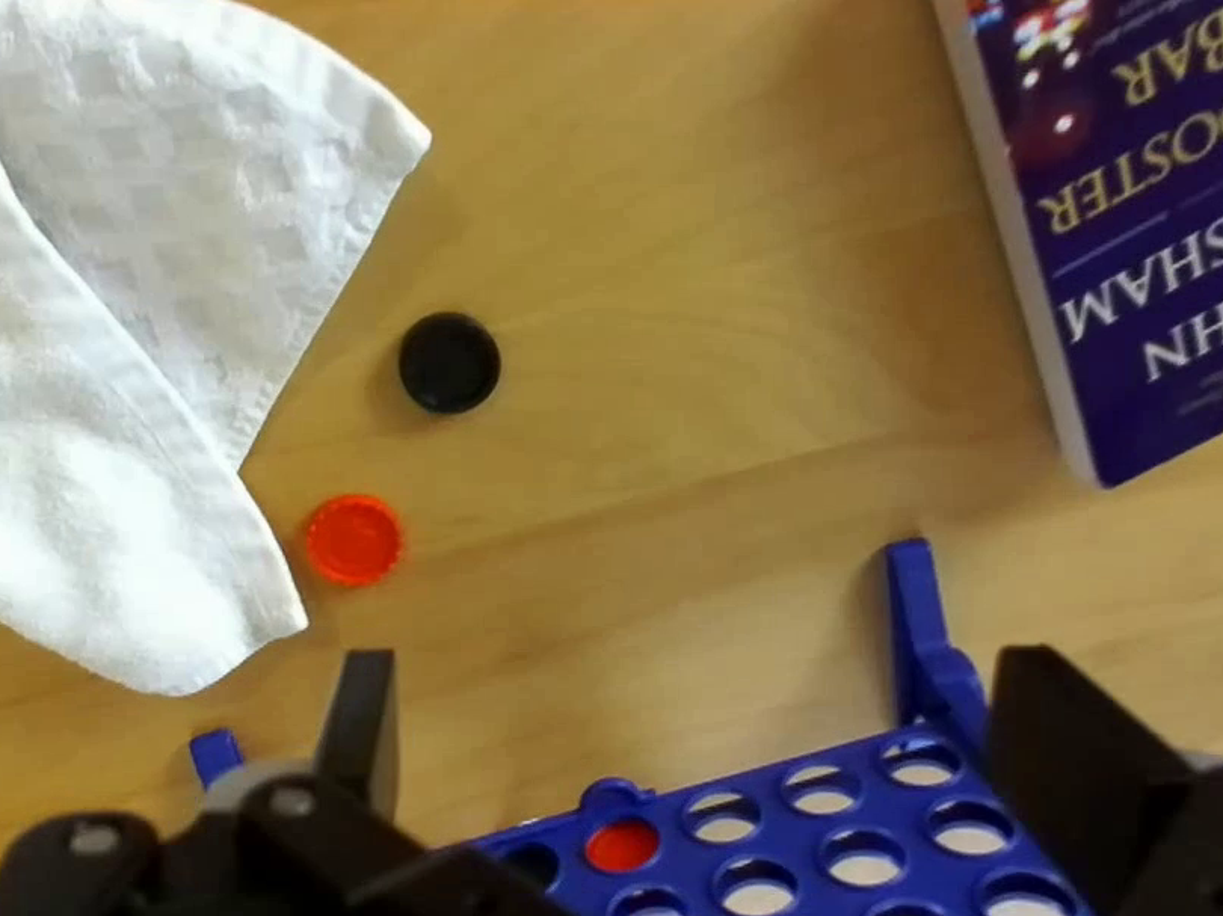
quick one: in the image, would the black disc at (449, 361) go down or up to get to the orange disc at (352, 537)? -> down
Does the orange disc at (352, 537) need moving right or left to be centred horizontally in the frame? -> right
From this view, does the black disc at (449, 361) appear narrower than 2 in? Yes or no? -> yes
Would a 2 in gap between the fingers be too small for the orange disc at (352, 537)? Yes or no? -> no
